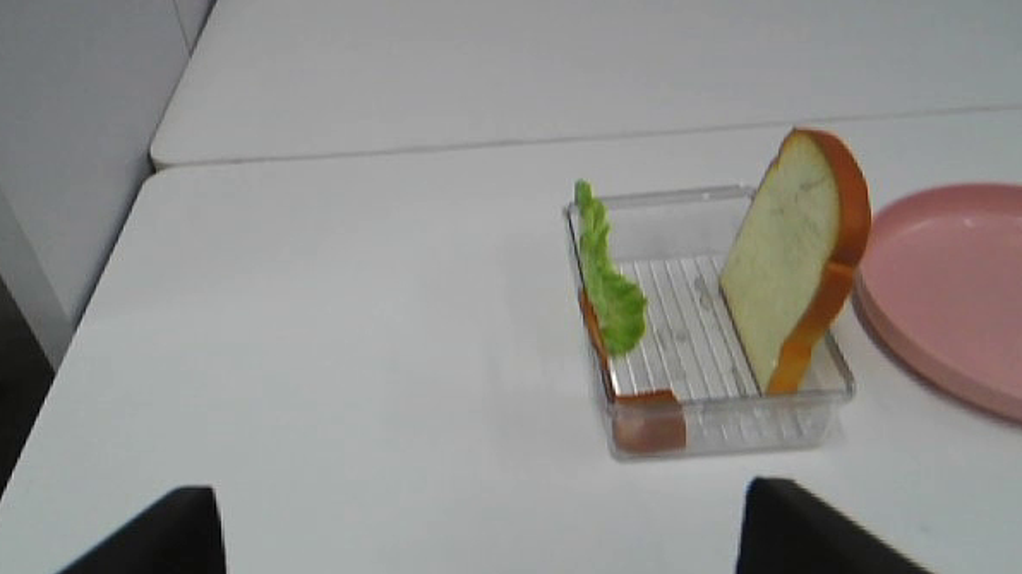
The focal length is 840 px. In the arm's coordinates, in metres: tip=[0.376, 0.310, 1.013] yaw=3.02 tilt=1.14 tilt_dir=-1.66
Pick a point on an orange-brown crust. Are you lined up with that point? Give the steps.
Orange-brown crust: pixel (834, 288)
Spot straight below the gripper: below the picture
Gap right in the picture ≈ 0.179 m
Gap up in the picture ≈ 0.264 m
Picture right, in the arm's axes = (cos(yaw), sin(yaw)) = (cos(3.02), sin(3.02)) = (-0.993, 0.121)
Picture up, in the arm's axes = (-sin(yaw), cos(yaw)) = (-0.121, -0.993)
Move = gap right × picture right + gap up × picture up = 0.179 × (-0.993, 0.121) + 0.264 × (-0.121, -0.993) = (-0.210, -0.240) m
Goal = tip + move = (0.376, 0.310) + (-0.210, -0.240) = (0.166, 0.070) m
Distance to move = √((-0.210)² + (-0.240)²) = 0.319 m
Lined up (within 0.02 m)? 0.319 ≥ 0.02, so no
